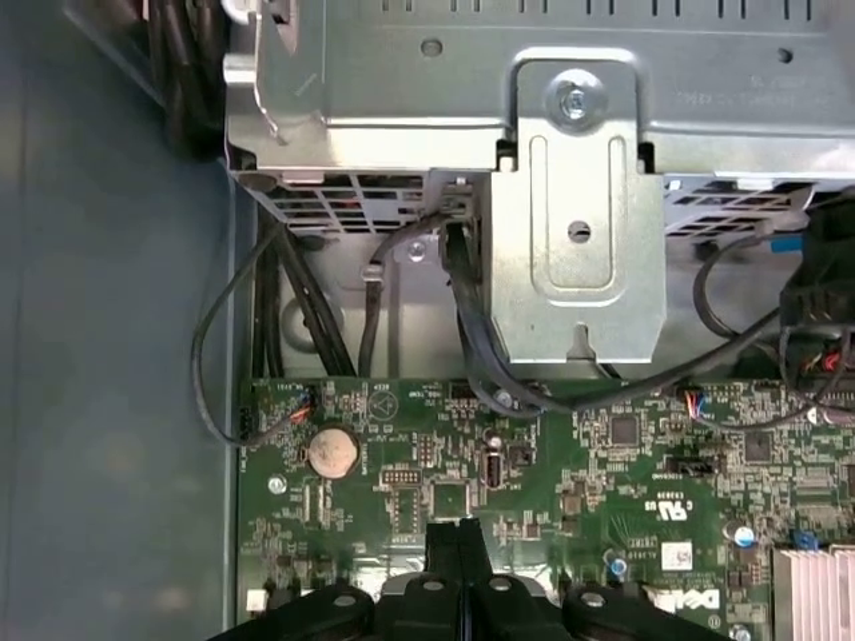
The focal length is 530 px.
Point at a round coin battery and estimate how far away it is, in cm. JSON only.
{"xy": [330, 452], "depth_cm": 21.6}
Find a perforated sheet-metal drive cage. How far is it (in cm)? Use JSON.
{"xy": [575, 253], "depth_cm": 14.4}
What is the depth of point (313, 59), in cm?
12.8
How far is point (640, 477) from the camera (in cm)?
22.4
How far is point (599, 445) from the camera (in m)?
0.224
